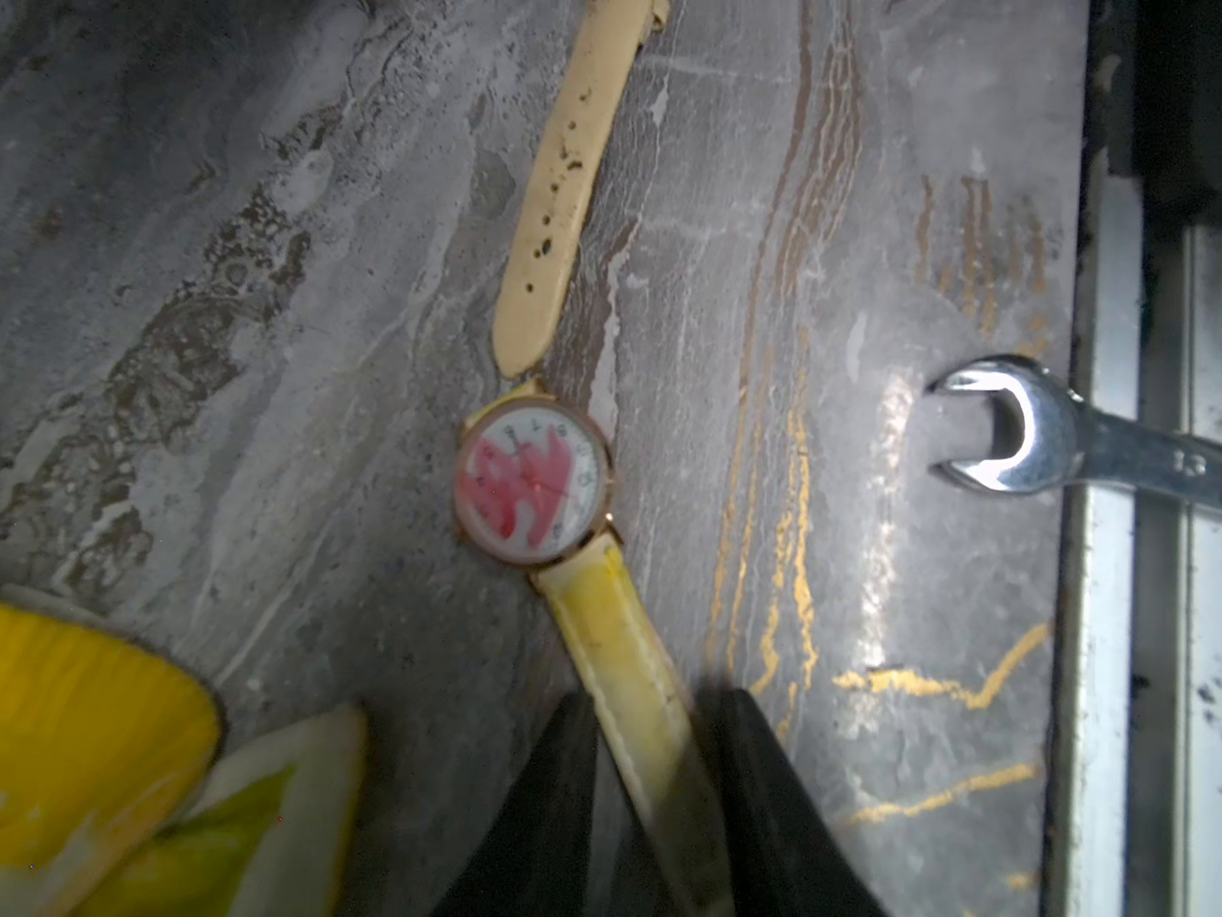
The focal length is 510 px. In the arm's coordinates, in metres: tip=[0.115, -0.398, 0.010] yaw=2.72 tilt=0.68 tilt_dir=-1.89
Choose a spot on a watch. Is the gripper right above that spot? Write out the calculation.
Watch: at (533, 466)
Going straight down, the gripper lands at: (663, 723)
Gap right in the picture ≈ -0.025 m
Gap up in the picture ≈ 0.044 m
Picture right, in the arm's axes = (cos(yaw), sin(yaw)) = (cos(2.72), sin(2.72)) = (-0.912, 0.409)
Picture up, in the arm's axes = (-sin(yaw), cos(yaw)) = (-0.409, -0.912)
Move = gap right × picture right + gap up × picture up = -0.025 × (-0.912, 0.409) + 0.044 × (-0.409, -0.912) = (0.005, -0.050) m
Target = tip + move = (0.115, -0.398) + (0.005, -0.050) = (0.120, -0.448) m
Distance to move = √(0.005² + (-0.050)²) = 0.050 m
Lined up (within 0.02 m)? 0.050 ≥ 0.02, so no
